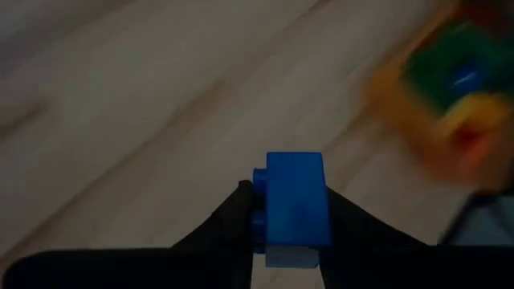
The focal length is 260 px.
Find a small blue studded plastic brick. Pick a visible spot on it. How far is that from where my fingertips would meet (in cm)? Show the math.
Where the fingertips would meet: at (283, 192), depth: about 11.0 cm
Small blue studded plastic brick: at (295, 201), depth: about 8.2 cm
Forward = object depth - fingertip depth = 8.2 - 11.0 = -2.8 cm
Right of the fingertips: about 0.1 cm
Down from the fingertips: about -0.2 cm
Straight-line distance = sqrt(forward^2 + right^2 + down^2) = sqrt((-2.8)^2 + 0.1^2 + (-0.2)^2) = 2.8 cm
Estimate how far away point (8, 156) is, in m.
0.213
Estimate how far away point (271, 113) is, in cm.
28.3
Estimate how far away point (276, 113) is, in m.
0.284
